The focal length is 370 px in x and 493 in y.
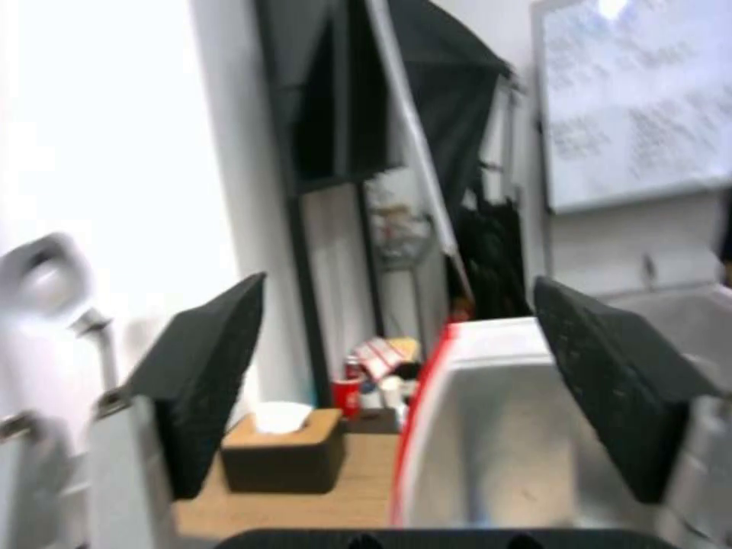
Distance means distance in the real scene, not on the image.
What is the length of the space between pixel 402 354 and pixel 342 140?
60.2 cm

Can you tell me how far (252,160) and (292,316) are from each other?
0.322 metres

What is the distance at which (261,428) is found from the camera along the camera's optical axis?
2.318ft

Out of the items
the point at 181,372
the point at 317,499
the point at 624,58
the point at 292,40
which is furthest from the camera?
the point at 624,58

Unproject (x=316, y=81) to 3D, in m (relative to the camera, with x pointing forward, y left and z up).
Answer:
(0.897, 0.121, 0.361)

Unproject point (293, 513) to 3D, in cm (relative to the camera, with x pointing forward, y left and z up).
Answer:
(63.6, 12.4, -30.6)

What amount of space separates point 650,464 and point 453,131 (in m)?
1.247

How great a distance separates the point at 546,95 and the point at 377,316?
1582 mm

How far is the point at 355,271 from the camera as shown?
1.345 metres

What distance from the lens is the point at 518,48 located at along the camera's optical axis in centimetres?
221.7

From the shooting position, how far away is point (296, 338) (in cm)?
101.2

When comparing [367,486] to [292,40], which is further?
[292,40]

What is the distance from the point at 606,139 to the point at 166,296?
7.722ft

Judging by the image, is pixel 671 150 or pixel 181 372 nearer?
pixel 181 372

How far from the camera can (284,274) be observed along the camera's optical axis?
985mm

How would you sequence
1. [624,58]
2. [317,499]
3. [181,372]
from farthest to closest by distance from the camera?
[624,58] → [317,499] → [181,372]

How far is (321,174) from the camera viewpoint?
933 millimetres

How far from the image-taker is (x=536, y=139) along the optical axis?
227.9 centimetres

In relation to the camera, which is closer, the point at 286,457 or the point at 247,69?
the point at 286,457

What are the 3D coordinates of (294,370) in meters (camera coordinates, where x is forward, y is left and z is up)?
(0.995, 0.191, -0.187)

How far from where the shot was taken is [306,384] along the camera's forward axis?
103.3cm

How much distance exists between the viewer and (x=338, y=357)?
1199mm

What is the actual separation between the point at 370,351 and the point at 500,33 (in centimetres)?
179.1
